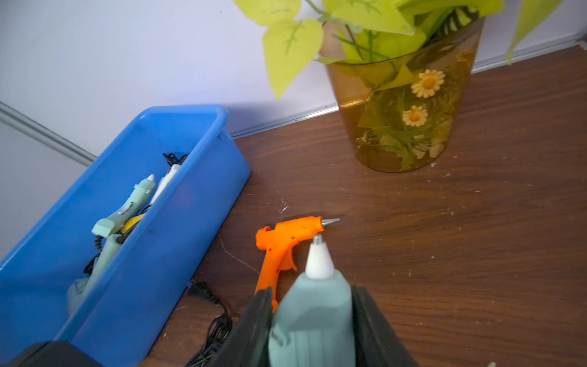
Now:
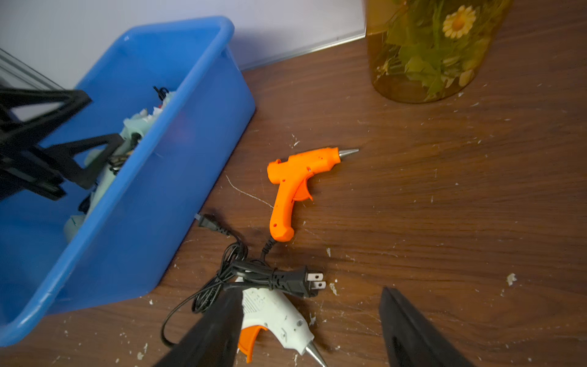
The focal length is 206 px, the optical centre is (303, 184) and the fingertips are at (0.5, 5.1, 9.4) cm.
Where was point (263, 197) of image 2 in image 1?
[252, 263]
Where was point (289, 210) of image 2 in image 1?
[274, 281]
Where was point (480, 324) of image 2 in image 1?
out of view
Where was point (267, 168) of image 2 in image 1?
[256, 235]
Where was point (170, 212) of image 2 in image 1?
[162, 281]
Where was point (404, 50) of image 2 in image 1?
[375, 130]
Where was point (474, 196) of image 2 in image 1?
[450, 271]
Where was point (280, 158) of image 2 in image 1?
[269, 225]
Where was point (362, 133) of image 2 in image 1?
[344, 200]
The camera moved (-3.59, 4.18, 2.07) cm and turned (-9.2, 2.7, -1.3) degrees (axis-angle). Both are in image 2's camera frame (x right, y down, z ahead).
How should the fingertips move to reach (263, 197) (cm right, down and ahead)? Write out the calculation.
Same point in image 1: (252, 263)
Lens distortion: small, but non-square pixels can throw off triangulation
Depth: about 30.4 cm
Right of the camera = (x - centre x) * depth / focal length = (263 - 303) * 30.4 / 206 = -5.9 cm
Down from the camera = (y - centre y) * depth / focal length = (197 - 184) * 30.4 / 206 = 1.9 cm
Offset = (right, down, depth) - fingertips = (-5.9, 1.9, 30.4) - (0.5, 5.1, 9.4) = (-6.4, -3.2, 21.0) cm
Between the fingers? no
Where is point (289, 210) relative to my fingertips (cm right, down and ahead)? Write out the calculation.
Same point in image 1: (274, 281)
Lens distortion: small, but non-square pixels can throw off triangulation
Depth: about 26.1 cm
Right of the camera: about -1.8 cm
Down from the camera: about 3.1 cm
Offset = (right, down, depth) - fingertips = (-1.8, 3.1, 26.1) - (0.5, 5.1, 9.4) = (-2.3, -2.0, 16.7) cm
Between the fingers? no
